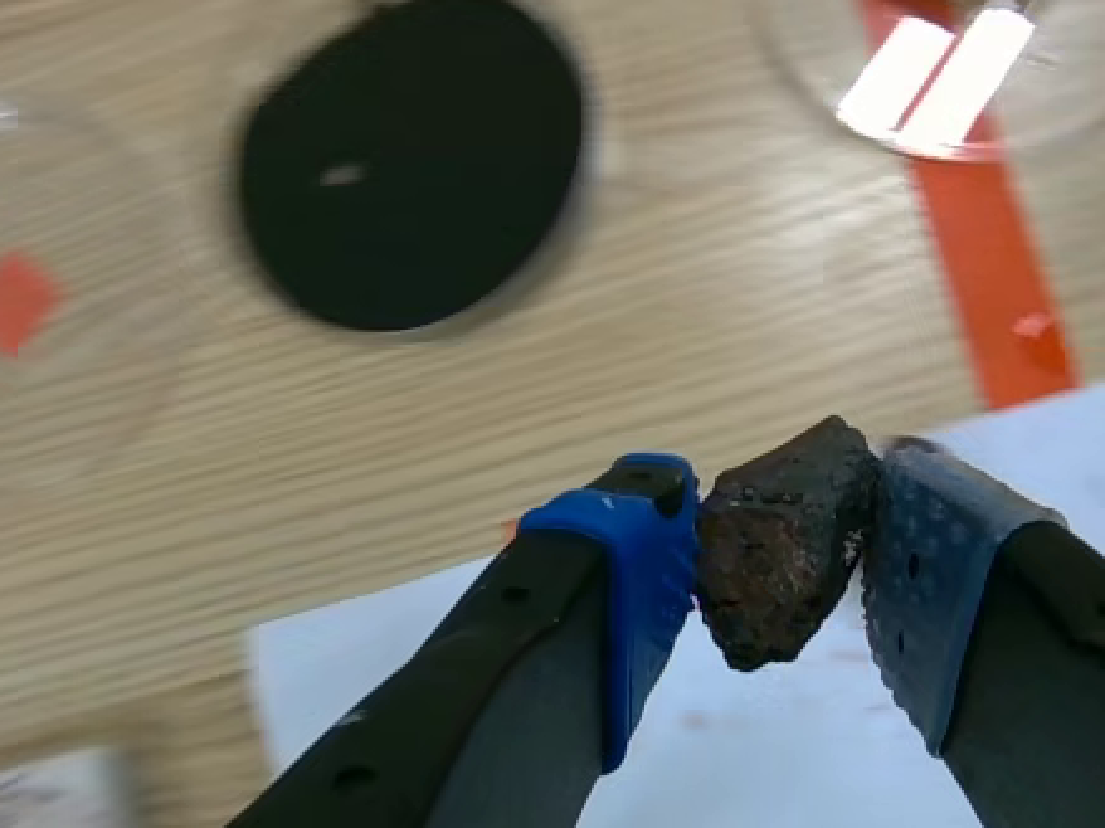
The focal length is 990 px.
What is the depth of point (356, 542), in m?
0.212
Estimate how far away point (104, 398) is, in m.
0.221
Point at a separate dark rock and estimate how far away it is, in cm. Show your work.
Pixel: (781, 524)
Edge pixels: (702, 506), (850, 570)
Size in pixels = sqrt((850 - 702)^2 + (570 - 506)^2) = 161 px
Real size: about 2.2 cm
Distance = focal length * real size / size in pixels = 990 * 2.2 / 161 = 13.5 cm
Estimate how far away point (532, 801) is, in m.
0.097
